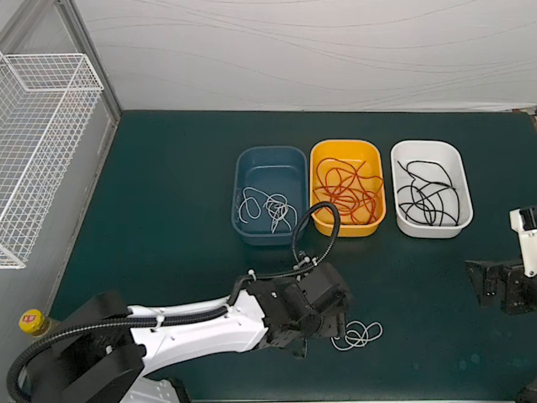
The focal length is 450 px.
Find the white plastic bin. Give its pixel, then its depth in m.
(433, 198), 1.048 m
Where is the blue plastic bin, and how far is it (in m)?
(271, 184), 1.082 m
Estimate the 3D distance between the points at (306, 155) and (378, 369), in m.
0.476
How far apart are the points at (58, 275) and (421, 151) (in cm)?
84.3
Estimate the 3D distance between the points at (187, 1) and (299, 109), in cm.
42.1
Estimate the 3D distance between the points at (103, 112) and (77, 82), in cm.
51.5
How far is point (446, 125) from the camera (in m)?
1.230
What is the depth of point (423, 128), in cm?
122.6
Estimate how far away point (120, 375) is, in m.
0.414
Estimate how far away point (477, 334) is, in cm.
85.9
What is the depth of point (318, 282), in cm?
65.6
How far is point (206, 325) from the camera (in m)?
0.505
